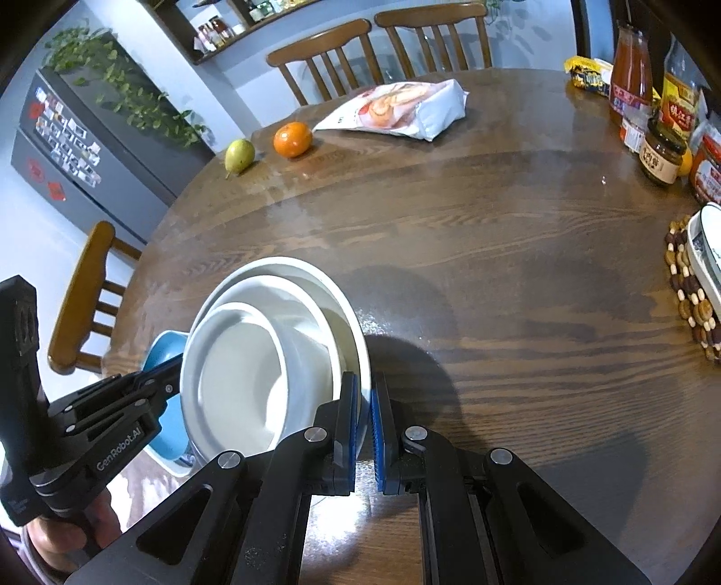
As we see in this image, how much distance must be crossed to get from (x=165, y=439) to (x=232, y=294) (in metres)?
0.210

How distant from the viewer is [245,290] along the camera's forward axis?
152 millimetres

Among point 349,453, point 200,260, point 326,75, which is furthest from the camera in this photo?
point 326,75

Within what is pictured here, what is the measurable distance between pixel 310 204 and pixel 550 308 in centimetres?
27.2

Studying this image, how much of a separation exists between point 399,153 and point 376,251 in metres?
0.153

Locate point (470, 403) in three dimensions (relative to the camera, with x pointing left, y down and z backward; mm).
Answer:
(-73, 62, -163)

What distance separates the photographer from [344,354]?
0.412 ft

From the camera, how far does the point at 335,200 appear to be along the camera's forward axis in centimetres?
29.6

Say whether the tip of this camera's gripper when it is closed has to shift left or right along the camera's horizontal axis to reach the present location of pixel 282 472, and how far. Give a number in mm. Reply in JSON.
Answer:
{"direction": "left", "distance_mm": 20}

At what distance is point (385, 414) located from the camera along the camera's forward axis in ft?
0.290

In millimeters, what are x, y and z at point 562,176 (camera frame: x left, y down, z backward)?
(-212, -137, -206)

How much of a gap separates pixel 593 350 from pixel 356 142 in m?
0.371

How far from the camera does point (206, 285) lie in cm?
32.0

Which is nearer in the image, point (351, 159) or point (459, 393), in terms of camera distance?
point (459, 393)

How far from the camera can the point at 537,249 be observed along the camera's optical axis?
18.9cm

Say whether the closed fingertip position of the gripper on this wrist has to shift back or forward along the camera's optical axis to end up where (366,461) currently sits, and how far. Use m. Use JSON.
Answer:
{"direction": "forward", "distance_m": 0.040}

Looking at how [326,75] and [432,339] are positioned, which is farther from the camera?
[326,75]

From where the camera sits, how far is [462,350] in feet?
0.593

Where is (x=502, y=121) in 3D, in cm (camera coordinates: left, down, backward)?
(-19.2, -24.8, -27.0)

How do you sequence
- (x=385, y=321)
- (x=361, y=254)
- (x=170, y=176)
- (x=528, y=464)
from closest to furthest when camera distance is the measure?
(x=528, y=464) → (x=385, y=321) → (x=361, y=254) → (x=170, y=176)

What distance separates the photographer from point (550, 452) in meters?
0.128

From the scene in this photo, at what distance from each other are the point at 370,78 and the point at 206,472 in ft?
4.433

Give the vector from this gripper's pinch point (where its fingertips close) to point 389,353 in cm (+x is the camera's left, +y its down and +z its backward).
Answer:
(-2.2, -0.4, -7.0)

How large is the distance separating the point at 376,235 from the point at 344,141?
0.206 m

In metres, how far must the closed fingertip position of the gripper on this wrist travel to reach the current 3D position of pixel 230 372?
0.080

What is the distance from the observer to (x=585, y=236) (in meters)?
0.175
